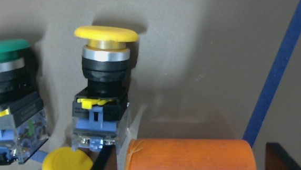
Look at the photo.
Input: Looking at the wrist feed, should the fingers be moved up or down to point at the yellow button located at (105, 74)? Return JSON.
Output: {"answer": "up"}
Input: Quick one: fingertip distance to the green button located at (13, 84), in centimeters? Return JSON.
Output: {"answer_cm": 12.0}
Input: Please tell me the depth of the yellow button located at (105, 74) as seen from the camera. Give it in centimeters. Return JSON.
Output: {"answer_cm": 14.7}
